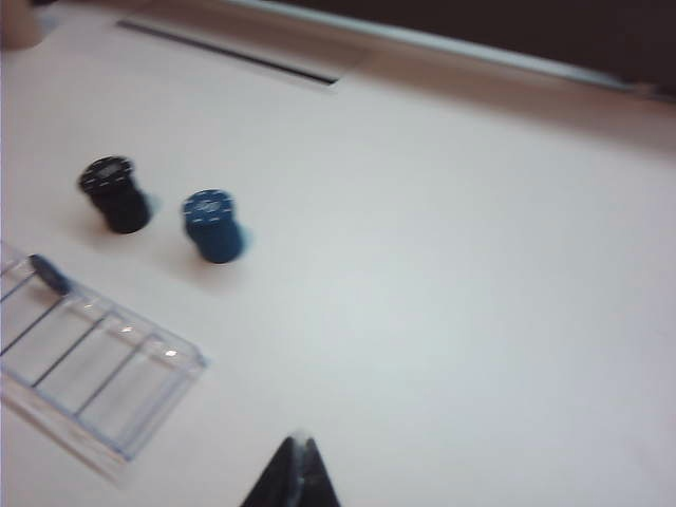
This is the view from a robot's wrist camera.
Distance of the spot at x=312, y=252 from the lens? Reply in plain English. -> Looking through the camera, the spot at x=312, y=252 is about 398mm away.
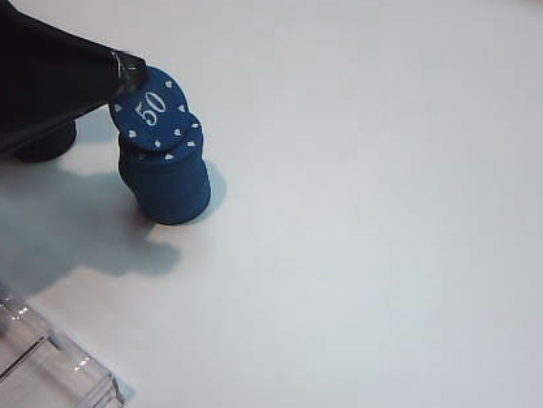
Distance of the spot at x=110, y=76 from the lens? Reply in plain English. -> Looking through the camera, the spot at x=110, y=76 is about 242mm away.
